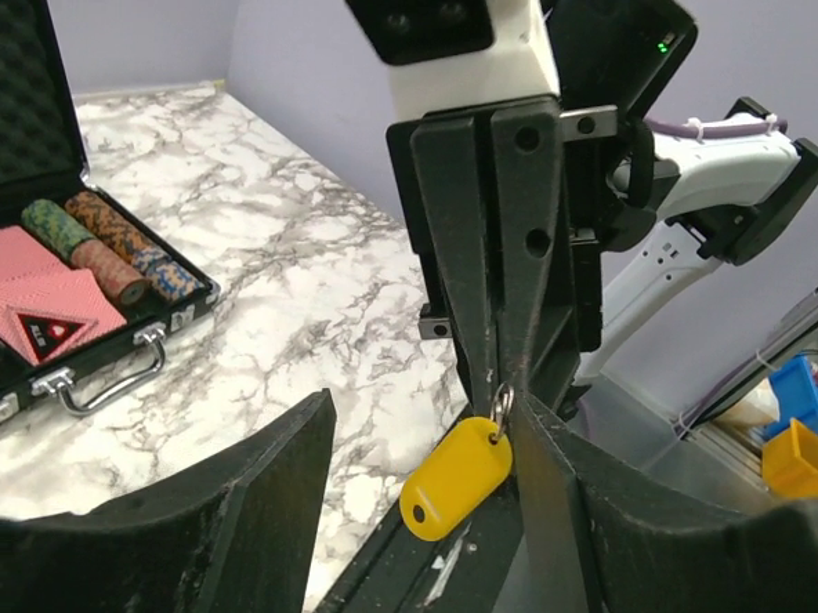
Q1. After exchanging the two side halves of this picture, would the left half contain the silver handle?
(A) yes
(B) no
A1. (B) no

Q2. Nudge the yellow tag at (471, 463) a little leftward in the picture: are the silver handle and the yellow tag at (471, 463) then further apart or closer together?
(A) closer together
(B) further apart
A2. (A) closer together

